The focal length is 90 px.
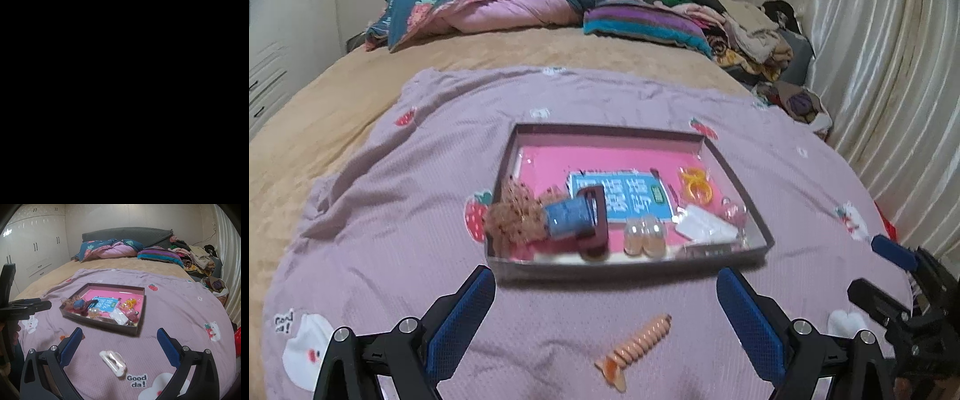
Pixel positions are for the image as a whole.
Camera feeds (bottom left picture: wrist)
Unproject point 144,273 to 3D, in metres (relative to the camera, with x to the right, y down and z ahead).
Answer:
(0.179, -0.209, 0.625)

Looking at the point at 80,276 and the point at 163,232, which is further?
the point at 163,232

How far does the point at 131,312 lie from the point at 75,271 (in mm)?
865

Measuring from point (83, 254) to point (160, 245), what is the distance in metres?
1.534

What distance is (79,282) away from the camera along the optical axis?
0.559 m

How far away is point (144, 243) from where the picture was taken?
1.626 m

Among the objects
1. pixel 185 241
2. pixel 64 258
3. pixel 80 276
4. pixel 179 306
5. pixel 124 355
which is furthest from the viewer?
pixel 64 258

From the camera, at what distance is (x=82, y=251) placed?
4.033ft

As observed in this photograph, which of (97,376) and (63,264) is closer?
(97,376)

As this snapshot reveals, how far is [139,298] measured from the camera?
1.315 feet

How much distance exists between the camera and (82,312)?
0.331m

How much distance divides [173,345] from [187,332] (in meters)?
0.236

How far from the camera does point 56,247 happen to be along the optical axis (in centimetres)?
183.2

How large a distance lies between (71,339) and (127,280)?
0.499 meters

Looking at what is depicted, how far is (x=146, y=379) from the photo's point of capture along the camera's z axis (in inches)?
5.92

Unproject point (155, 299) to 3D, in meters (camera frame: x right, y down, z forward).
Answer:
(0.152, -0.015, 0.373)

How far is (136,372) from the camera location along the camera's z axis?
167 mm

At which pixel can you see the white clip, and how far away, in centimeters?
(113, 361), 17.8 centimeters
